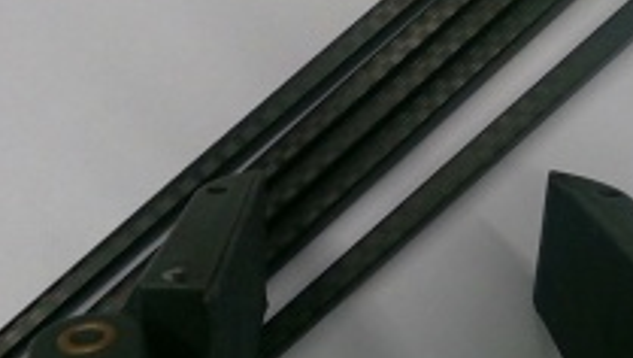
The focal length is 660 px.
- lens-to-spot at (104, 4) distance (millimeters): 140
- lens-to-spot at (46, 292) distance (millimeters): 111
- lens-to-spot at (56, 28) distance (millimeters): 138
